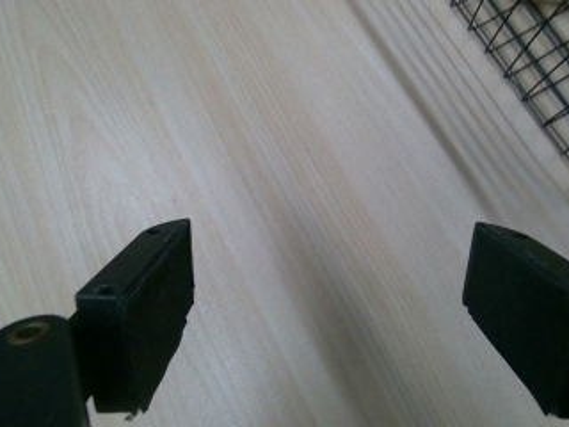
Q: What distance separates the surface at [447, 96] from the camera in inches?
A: About 6.4 inches.
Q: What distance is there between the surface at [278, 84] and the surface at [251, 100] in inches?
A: About 0.6 inches.
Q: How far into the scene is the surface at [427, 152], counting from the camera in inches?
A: About 6.3 inches.
